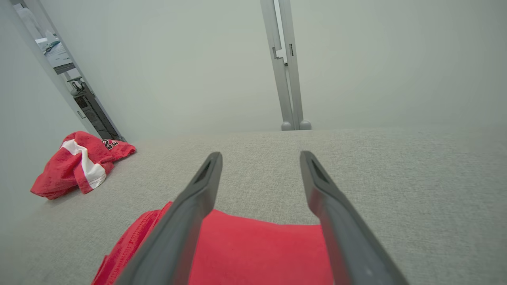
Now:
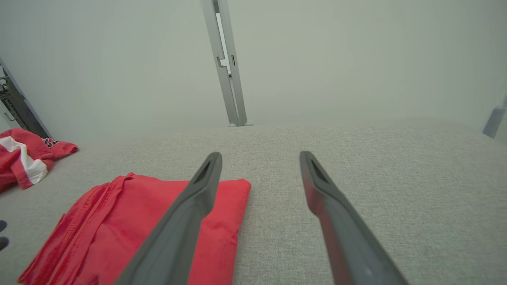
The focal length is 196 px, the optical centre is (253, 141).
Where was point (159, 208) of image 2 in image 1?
[214, 264]
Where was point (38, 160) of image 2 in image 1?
[97, 164]
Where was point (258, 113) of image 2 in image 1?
[317, 110]
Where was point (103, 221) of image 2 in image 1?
hidden
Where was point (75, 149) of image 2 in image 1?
[133, 150]
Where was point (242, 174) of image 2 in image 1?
hidden
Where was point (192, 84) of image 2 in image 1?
[245, 79]
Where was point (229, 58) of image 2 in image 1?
[287, 48]
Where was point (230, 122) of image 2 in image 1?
[284, 120]
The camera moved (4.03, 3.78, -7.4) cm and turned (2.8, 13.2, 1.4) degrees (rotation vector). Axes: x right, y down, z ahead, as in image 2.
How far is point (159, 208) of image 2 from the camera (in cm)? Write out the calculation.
In image 1: (214, 264)
Lens distortion: small
With the camera's turn undone = (214, 264) rotated by (-2.8, -13.2, -1.4) degrees = (165, 290)
Shift in y = 290 - 208 = 82 px
Pixels from centre = 290 - 141 = 149 px
Depth = (focal length * move down - pixels from centre * move ahead) / shift = (196 * 3.78 - 149 * (-7.4)) / 82 = (740.88 - (-1102.6)) / 82 = 1843.48 / 82 = 22.5 cm
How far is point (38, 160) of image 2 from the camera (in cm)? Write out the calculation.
In image 1: (97, 164)
Lens distortion: too large to triangulate
Depth ~ 39.8 cm
